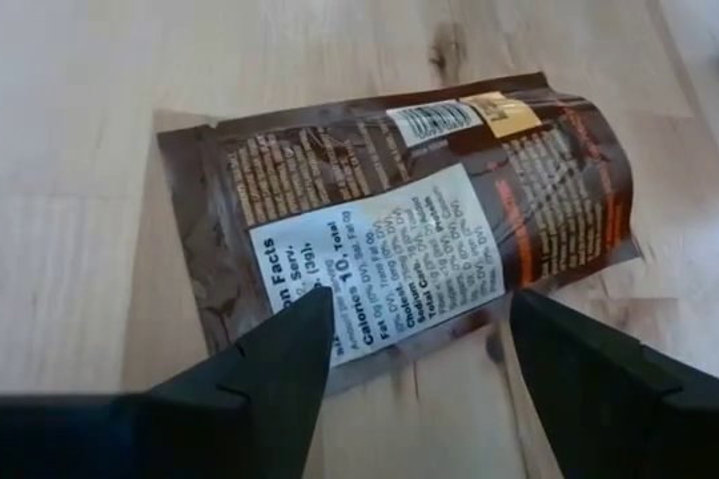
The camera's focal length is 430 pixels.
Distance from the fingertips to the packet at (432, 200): 1.1 in.
